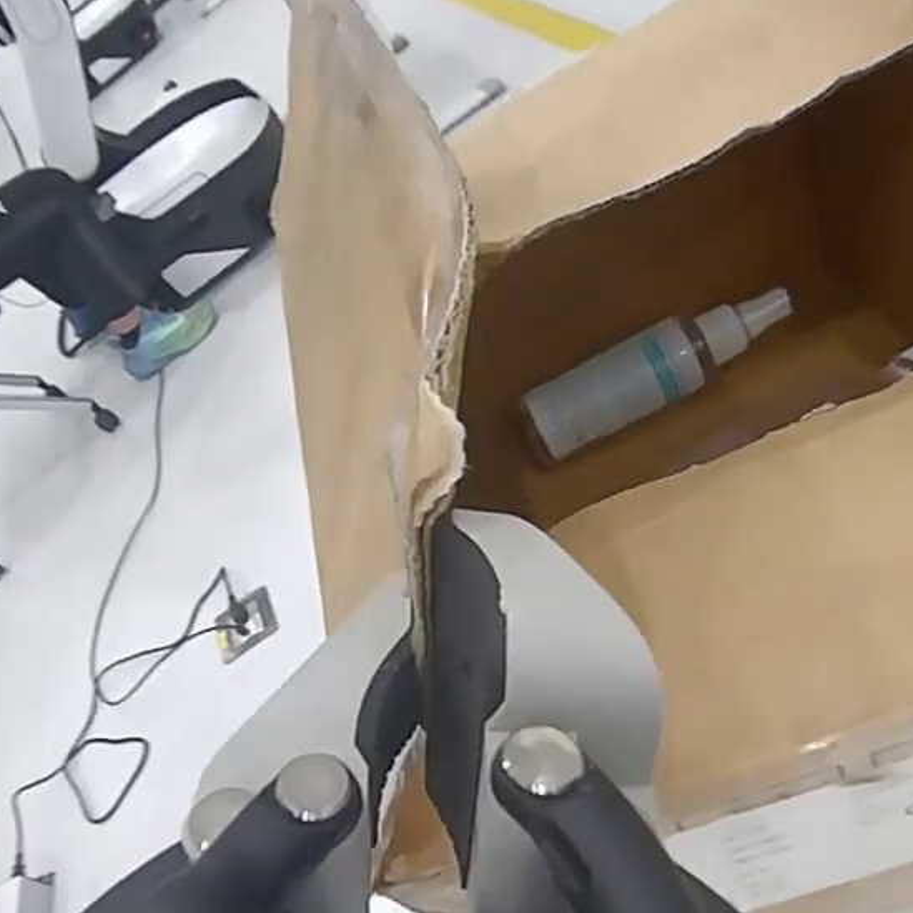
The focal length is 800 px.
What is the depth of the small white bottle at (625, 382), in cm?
37.0
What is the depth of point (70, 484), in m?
1.952
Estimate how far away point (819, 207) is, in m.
0.359
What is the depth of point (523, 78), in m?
1.979
